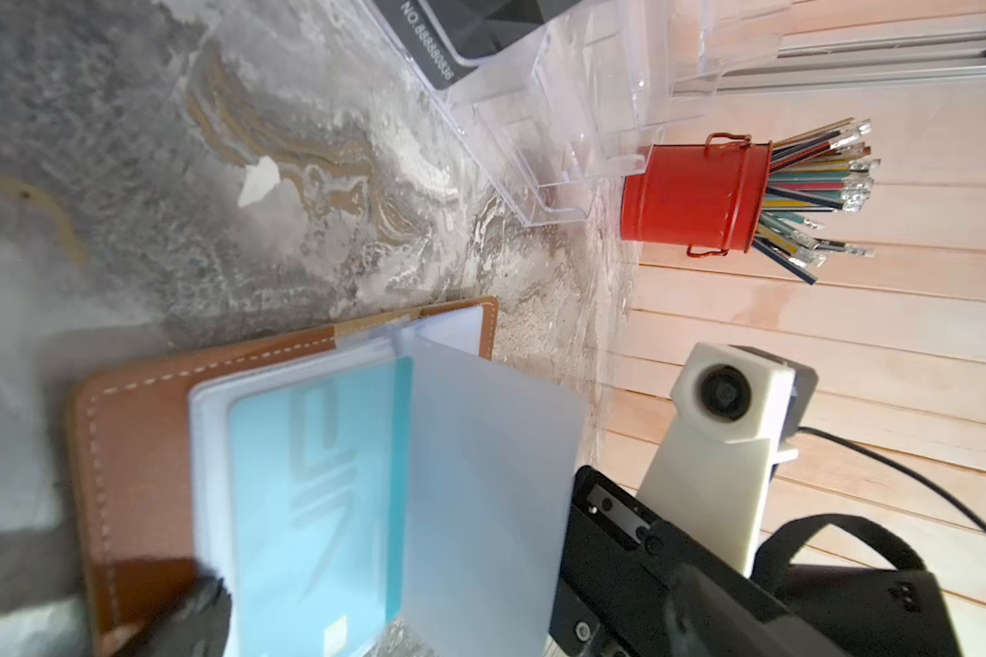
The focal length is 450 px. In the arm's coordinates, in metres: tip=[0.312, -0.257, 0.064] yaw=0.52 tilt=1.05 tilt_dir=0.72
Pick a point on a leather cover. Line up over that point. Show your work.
Leather cover: pixel (136, 452)
Going straight down, the gripper lands at: (299, 529)
Offset right in the picture ≈ -0.031 m
Offset up in the picture ≈ 0.035 m
Picture right, in the arm's axes = (cos(yaw), sin(yaw)) = (cos(0.52), sin(0.52)) = (0.868, 0.497)
Picture up, in the arm's axes = (-sin(yaw), cos(yaw)) = (-0.497, 0.868)
Move = offset right × picture right + offset up × picture up = -0.031 × (0.868, 0.497) + 0.035 × (-0.497, 0.868) = (-0.044, 0.015) m
Goal = tip + move = (0.312, -0.257) + (-0.044, 0.015) = (0.268, -0.242) m
Length of the move = √((-0.044)² + 0.015²) = 0.046 m
Lined up before moving (within 0.02 m)? 0.046 ≥ 0.02, so no
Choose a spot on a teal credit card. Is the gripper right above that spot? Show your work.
Teal credit card: pixel (303, 515)
Going straight down, the gripper lands at: (299, 529)
Offset right in the picture ≈ 0.002 m
Offset up in the picture ≈ 0.003 m
Picture right, in the arm's axes = (cos(yaw), sin(yaw)) = (cos(0.52), sin(0.52)) = (0.868, 0.497)
Picture up, in the arm's axes = (-sin(yaw), cos(yaw)) = (-0.497, 0.868)
Move = offset right × picture right + offset up × picture up = 0.002 × (0.868, 0.497) + 0.003 × (-0.497, 0.868) = (0.000, 0.004) m
Goal = tip + move = (0.312, -0.257) + (0.000, 0.004) = (0.312, -0.253) m
Length of the move = √(0.000² + 0.004²) = 0.004 m
Lined up (within 0.02 m)? 0.004 < 0.02, so yes
